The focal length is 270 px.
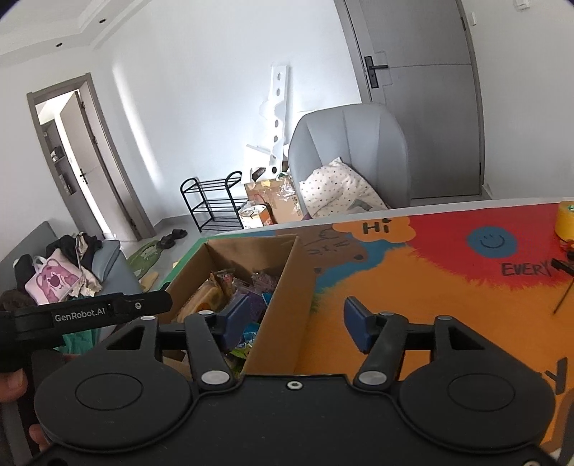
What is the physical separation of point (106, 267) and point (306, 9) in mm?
2142

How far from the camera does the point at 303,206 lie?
1058 millimetres

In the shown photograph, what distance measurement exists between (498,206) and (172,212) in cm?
292.8

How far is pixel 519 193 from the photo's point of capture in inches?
41.96

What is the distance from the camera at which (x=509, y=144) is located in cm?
108.4

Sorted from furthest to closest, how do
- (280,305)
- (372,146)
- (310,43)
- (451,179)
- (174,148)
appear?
(174,148) → (451,179) → (310,43) → (372,146) → (280,305)

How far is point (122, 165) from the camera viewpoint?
236.9 cm

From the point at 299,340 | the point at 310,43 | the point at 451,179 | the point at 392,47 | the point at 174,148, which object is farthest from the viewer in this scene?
the point at 174,148

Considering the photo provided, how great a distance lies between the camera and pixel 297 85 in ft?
5.545

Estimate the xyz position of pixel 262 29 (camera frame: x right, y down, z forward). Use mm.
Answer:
(-236, -1493, 1493)

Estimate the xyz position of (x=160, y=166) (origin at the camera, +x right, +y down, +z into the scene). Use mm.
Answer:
(-1385, -727, 2444)

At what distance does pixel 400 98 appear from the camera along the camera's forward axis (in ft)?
5.087

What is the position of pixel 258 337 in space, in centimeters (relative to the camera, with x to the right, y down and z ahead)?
(-3.1, 8.6, 21.7)

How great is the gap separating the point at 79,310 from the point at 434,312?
14.01 inches

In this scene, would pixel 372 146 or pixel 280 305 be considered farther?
pixel 372 146

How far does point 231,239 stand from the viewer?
1.233 ft

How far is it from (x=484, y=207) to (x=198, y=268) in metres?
0.534

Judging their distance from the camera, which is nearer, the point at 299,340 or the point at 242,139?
the point at 299,340

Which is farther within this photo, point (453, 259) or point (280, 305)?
point (453, 259)

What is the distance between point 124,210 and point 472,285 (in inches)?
126.58

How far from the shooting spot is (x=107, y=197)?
2.574 m

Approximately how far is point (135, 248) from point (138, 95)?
1645mm

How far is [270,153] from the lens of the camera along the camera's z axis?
6.010 feet
